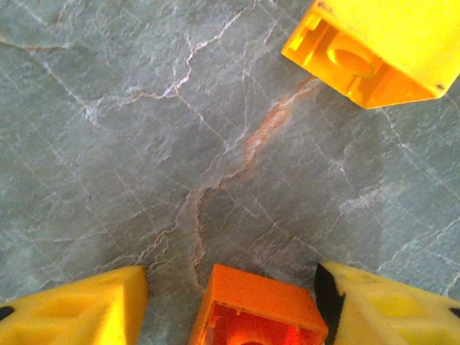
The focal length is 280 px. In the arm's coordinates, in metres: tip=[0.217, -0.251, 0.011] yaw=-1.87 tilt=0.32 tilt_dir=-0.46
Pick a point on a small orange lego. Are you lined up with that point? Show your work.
Small orange lego: at (259, 309)
Going straight down, the gripper lands at: (230, 277)
Offset right in the image: about 0.007 m
Offset up in the image: about 0.001 m
Image right, in the arm's axes = (cos(yaw), sin(yaw)) = (cos(-1.87), sin(-1.87)) = (-0.295, -0.956)
Image up, in the arm's axes = (-sin(yaw), cos(yaw)) = (0.956, -0.295)
Move = offset right * image right + offset up * image up = 0.007 * (-0.295, -0.956) + 0.001 * (0.956, -0.295) = (-0.001, -0.007) m
Target = tip + move = (0.217, -0.251) + (-0.001, -0.007) = (0.216, -0.258) m
Length of the move = sqrt((-0.001)^2 + (-0.007)^2) = 0.007 m
Lined up (within 0.02 m)? 0.007 < 0.02, so yes
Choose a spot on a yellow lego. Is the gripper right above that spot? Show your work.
Yellow lego: at (374, 46)
Going straight down, the gripper lands at: (230, 277)
Offset right in the image: about 0.027 m
Offset up in the image: about 0.064 m
Image right, in the arm's axes = (cos(yaw), sin(yaw)) = (cos(-1.87), sin(-1.87)) = (-0.295, -0.956)
Image up, in the arm's axes = (-sin(yaw), cos(yaw)) = (0.956, -0.295)
Move = offset right * image right + offset up * image up = 0.027 * (-0.295, -0.956) + 0.064 * (0.956, -0.295) = (0.053, -0.045) m
Target = tip + move = (0.217, -0.251) + (0.053, -0.045) = (0.270, -0.296) m
Length of the move = sqrt(0.053^2 + (-0.045)^2) = 0.070 m
Lined up (within 0.02 m)? 0.070 >= 0.02, so no
